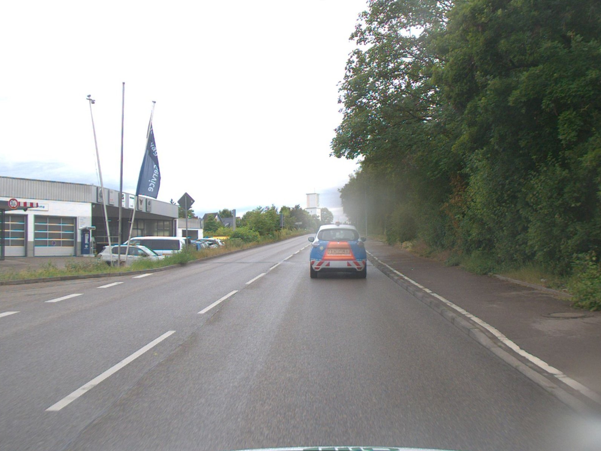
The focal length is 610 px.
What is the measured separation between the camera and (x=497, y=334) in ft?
26.3

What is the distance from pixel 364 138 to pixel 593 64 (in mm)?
13570

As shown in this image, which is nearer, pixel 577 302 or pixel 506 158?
pixel 577 302

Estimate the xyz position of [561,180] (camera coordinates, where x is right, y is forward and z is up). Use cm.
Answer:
(529, 1214, 87)

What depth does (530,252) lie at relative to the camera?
14.2 m

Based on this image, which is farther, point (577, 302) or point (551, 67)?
point (551, 67)

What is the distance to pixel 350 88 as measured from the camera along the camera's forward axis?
23.2 metres

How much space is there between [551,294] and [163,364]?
779cm

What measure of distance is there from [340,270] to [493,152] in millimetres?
5287

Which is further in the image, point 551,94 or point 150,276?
point 150,276

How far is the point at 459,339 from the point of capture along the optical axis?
8226mm

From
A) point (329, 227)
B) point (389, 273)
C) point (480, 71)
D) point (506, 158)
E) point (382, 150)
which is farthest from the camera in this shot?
point (382, 150)

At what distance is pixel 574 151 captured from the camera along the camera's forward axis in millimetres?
11357

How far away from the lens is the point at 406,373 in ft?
20.3

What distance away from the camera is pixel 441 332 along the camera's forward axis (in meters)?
8.65

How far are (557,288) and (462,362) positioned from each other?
603 centimetres

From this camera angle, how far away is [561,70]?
11347 mm

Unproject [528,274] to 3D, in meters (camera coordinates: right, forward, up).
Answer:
(5.21, 13.71, -1.07)

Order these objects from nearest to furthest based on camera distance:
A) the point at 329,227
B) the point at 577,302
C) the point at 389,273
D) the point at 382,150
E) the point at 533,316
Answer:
the point at 533,316 < the point at 577,302 < the point at 329,227 < the point at 389,273 < the point at 382,150

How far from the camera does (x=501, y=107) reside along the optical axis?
40.9ft

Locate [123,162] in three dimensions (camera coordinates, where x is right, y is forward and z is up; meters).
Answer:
(-7.02, 24.22, 2.39)

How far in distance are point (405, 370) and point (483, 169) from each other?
11005 millimetres

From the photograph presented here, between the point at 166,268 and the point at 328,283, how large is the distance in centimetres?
738
